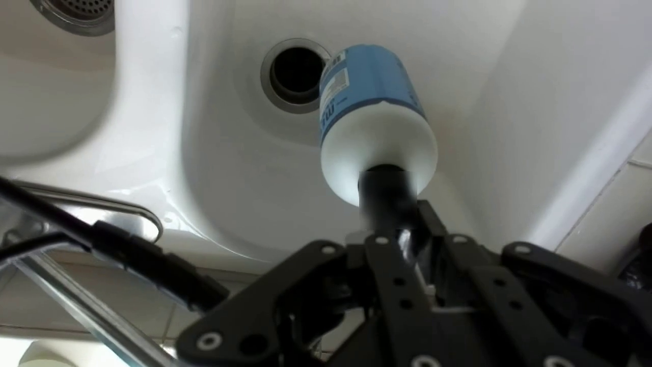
Pixel <247, 234> appears at a camera distance of 0.415 meters.
From the camera's viewpoint, the farther of pixel <539, 41> and pixel <274, 160> is pixel <274, 160>.
The front-to-back separation from pixel <157, 51> back to pixel <179, 238> is 0.101 meters.
In camera coordinates, pixel <247, 329> has a depth of 0.087 meters.
In the real scene, pixel <617, 250> and pixel <274, 160> are separated by 0.486 meters, point to point.
Seen from the camera, pixel <617, 250> lies at a depth of 0.447 meters.
